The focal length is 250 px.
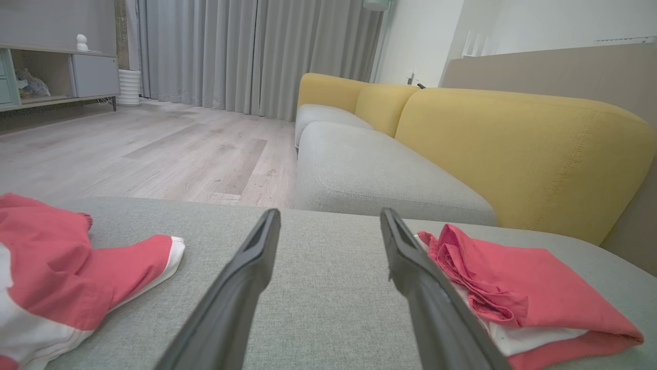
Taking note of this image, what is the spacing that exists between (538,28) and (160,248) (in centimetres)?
197.2

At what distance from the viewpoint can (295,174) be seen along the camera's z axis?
1624mm

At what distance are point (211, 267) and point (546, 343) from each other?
32.2 centimetres

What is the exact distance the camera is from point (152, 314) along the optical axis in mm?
194

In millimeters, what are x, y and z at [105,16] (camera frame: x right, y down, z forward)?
(-2230, -1801, 2352)

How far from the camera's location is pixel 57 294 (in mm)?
154

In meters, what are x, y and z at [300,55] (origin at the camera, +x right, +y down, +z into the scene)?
(-0.372, -1.844, 3.266)

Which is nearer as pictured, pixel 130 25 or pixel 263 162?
pixel 263 162

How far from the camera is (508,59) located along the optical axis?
1.200 metres

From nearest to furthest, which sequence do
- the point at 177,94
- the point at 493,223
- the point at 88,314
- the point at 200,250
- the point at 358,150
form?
the point at 88,314 < the point at 200,250 < the point at 493,223 < the point at 358,150 < the point at 177,94

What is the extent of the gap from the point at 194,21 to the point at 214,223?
3.711 m

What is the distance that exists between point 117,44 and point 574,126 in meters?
3.605

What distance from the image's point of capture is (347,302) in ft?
0.776

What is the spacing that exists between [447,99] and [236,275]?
1.320 meters

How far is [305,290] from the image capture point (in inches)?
9.56

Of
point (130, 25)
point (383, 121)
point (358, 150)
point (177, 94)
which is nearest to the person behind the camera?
point (358, 150)

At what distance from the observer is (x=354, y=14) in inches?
123.83

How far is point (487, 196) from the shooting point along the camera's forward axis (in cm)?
81.6

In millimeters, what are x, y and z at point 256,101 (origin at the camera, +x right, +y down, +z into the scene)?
(-992, -1297, 3419)

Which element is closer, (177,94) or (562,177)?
(562,177)

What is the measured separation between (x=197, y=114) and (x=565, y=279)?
3266 mm

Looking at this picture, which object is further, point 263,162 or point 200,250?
point 263,162

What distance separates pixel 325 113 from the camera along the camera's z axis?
2.006 metres
